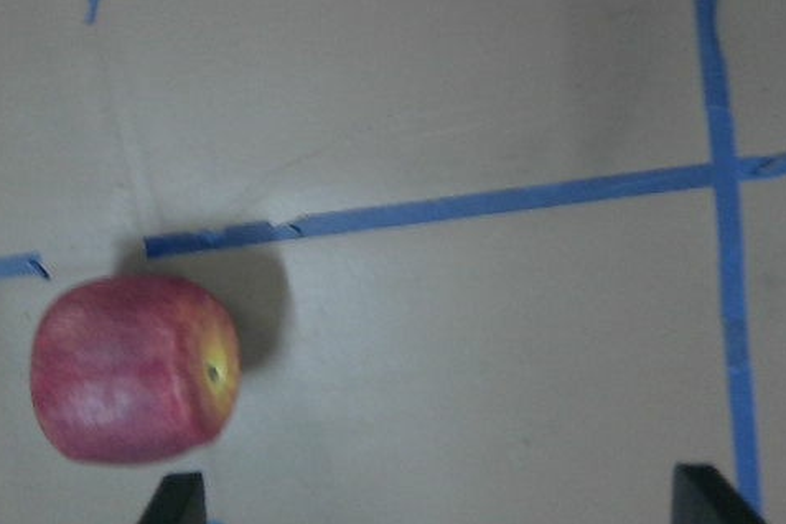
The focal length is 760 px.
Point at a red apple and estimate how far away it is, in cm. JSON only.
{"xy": [134, 364], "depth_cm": 28.2}
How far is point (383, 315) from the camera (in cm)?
33.5
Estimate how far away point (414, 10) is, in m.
0.305
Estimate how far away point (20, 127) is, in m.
0.335
